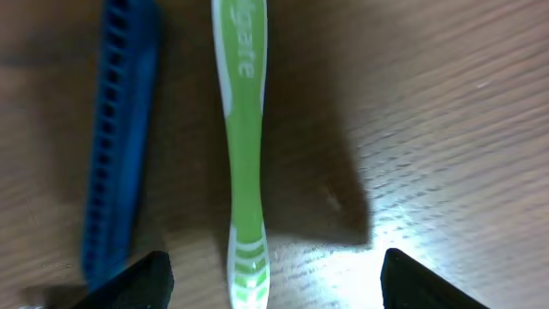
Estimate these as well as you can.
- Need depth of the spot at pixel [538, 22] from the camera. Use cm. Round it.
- From where the picture was taken, the spot at pixel [538, 22] is about 9 centimeters away.
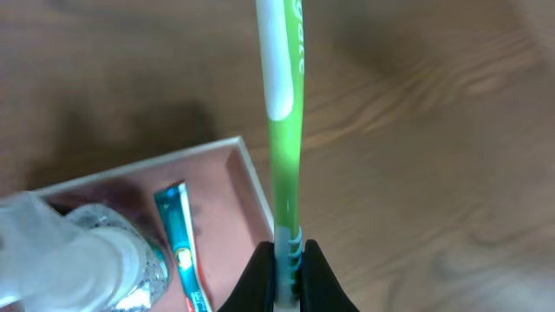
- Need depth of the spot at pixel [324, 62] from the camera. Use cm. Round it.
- From where the picture was taken, the spot at pixel [324, 62] is about 38 centimeters away.
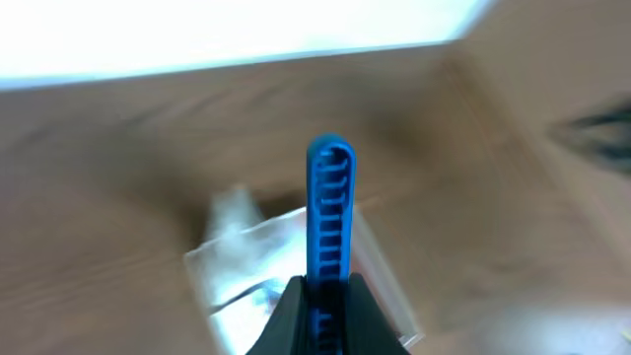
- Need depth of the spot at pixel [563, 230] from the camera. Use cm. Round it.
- From where the picture was taken, the spot at pixel [563, 230] is about 71 centimeters away.
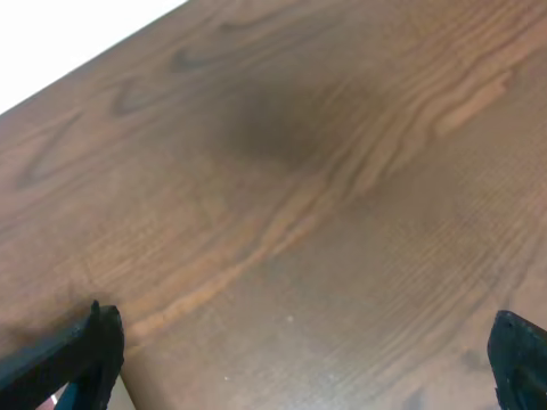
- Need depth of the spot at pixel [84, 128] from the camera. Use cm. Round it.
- From where the picture was taken, the spot at pixel [84, 128] is about 46 centimeters away.
